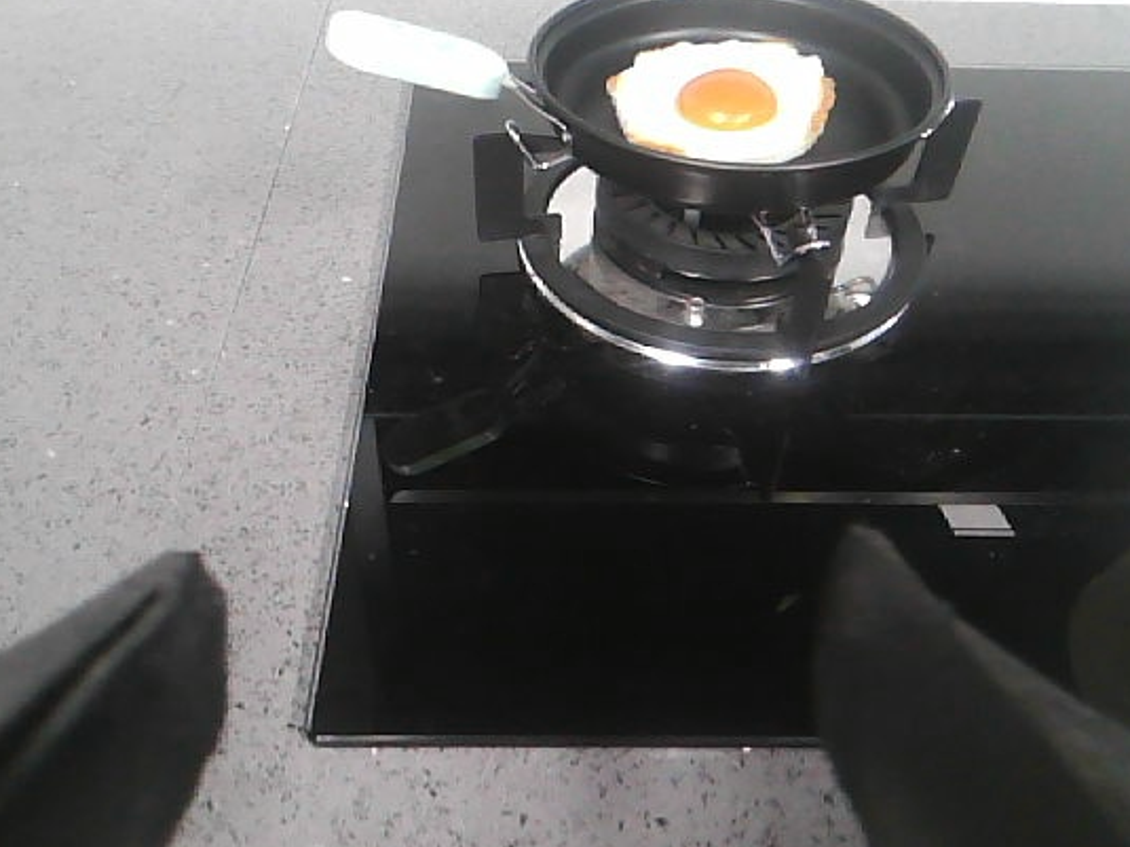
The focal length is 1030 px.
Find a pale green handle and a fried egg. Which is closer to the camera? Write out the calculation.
Pale green handle: pixel (391, 47), depth ≈ 36.0 cm
Fried egg: pixel (733, 100), depth ≈ 40.9 cm
Depths: 36.0 < 40.9
Answer: pale green handle
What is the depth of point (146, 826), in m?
0.087
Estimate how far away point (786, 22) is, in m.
0.466
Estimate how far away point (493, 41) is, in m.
0.622
